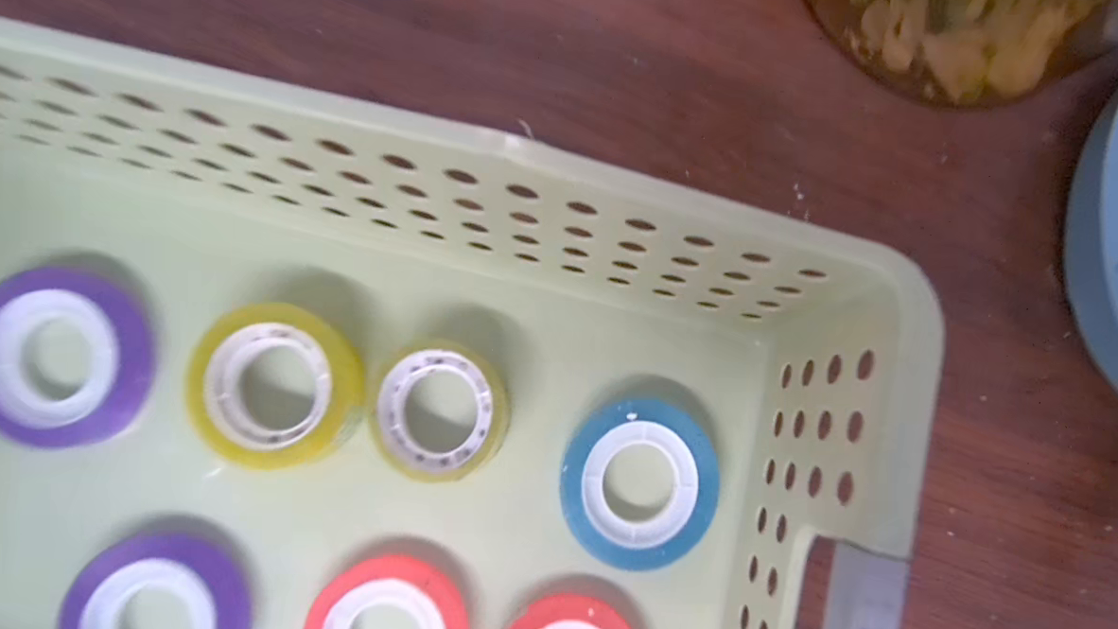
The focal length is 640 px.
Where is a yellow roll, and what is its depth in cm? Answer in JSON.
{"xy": [253, 331], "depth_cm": 20.5}
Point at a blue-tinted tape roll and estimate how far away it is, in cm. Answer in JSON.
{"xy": [624, 544], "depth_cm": 22.5}
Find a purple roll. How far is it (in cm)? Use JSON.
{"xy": [44, 296], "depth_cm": 20.4}
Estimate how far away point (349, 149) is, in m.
0.16
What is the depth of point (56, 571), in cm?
20.9
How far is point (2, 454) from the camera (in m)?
0.21
